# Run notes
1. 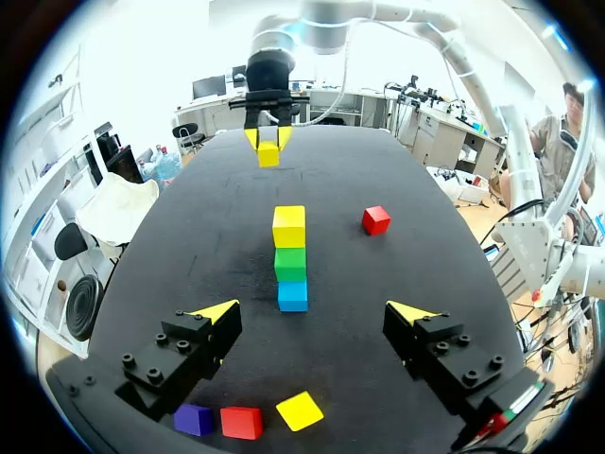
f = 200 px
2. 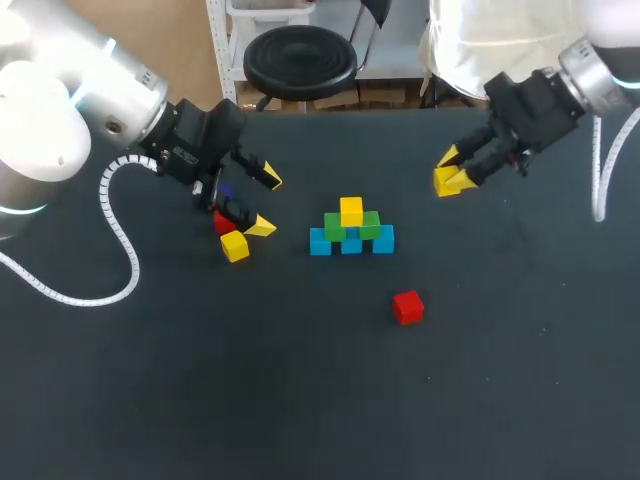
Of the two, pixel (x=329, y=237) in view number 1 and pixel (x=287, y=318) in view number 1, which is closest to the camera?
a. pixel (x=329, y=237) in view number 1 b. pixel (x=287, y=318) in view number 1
b.
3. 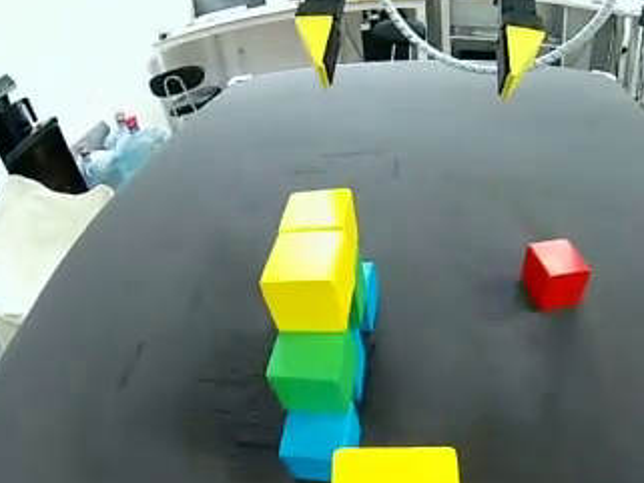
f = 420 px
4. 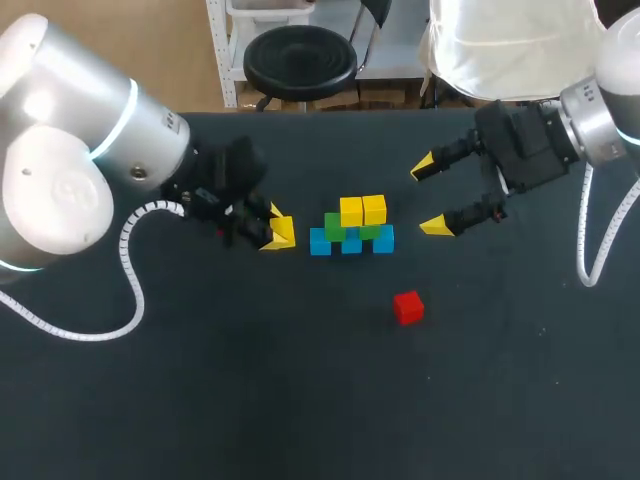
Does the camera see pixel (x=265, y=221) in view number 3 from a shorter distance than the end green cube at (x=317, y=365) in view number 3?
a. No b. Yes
a.
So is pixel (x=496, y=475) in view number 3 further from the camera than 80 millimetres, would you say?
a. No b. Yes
b.
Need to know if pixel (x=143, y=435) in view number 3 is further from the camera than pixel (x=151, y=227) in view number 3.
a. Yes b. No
b.
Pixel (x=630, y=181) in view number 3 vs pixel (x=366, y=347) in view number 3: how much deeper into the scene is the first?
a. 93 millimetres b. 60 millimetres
a.
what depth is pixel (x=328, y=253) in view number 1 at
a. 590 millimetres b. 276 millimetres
b.
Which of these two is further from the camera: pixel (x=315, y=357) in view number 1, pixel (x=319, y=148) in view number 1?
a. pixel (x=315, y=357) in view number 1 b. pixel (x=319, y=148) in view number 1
b.
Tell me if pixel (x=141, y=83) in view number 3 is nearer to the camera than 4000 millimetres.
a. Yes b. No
a.
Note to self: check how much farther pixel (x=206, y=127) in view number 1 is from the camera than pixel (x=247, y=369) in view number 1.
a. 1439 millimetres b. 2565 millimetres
b.
